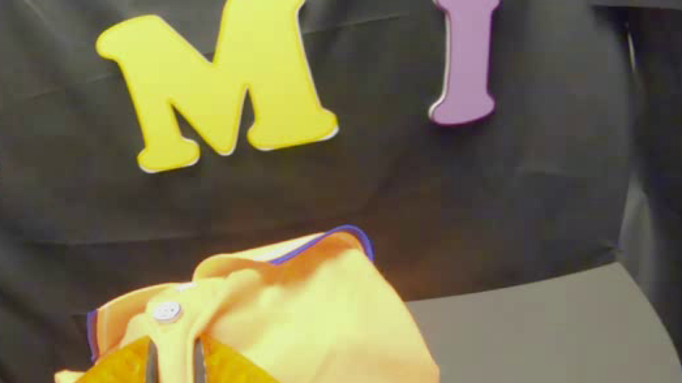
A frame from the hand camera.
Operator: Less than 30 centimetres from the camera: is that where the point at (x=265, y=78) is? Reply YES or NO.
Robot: NO
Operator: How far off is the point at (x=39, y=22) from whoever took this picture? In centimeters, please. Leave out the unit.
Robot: 53.6
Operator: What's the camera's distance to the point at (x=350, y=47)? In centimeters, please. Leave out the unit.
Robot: 65.4
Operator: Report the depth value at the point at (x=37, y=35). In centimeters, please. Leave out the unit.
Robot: 54.6
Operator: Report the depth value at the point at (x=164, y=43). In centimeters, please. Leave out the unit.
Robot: 59.6
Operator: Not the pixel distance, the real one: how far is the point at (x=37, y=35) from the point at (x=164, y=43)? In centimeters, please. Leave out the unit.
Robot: 24.9
